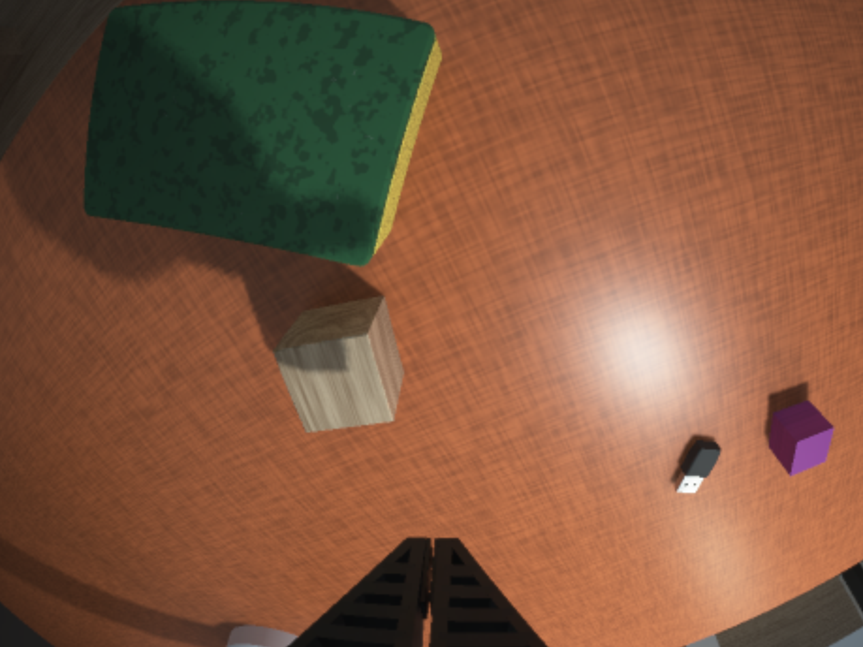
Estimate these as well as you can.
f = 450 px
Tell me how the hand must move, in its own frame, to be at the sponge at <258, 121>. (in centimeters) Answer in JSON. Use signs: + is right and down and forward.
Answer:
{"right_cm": -4.1, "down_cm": -10.1, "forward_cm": 3.4}
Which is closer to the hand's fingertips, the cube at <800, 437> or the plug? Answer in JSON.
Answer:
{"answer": "plug"}
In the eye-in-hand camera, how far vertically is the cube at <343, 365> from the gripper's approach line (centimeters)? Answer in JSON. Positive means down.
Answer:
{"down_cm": -2.9}
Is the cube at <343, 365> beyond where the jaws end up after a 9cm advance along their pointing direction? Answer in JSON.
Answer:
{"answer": false}
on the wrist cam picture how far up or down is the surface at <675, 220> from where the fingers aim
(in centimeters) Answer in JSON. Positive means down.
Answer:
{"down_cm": -6.8}
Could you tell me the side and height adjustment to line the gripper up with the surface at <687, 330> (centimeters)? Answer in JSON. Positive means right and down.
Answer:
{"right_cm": 9.4, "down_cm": -2.5}
